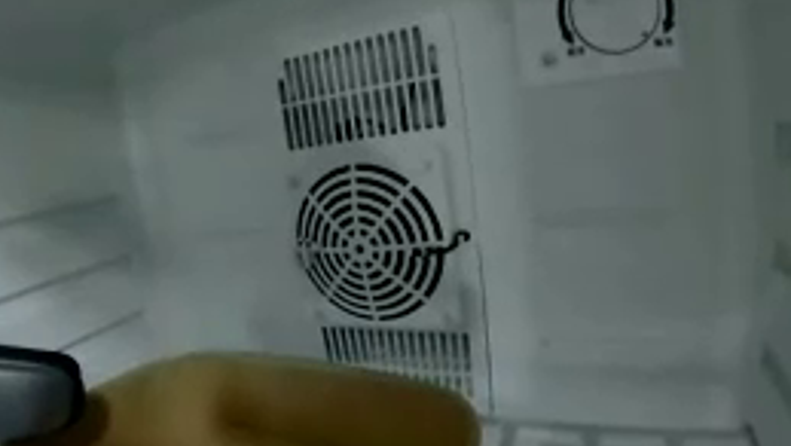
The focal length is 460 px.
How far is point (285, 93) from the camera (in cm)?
23.6
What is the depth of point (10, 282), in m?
0.220
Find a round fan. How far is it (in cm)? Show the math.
Location: (377, 236)
Edges: (311, 183), (430, 302)
Size in the image = √((430 - 311)² + (302 - 183)²) = 168 px
Physical size ≈ 8.4 cm
Depth = focal length × physical size / size in the image = 460 × 8.4 / 168 = 23.0 cm
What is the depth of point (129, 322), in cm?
29.2
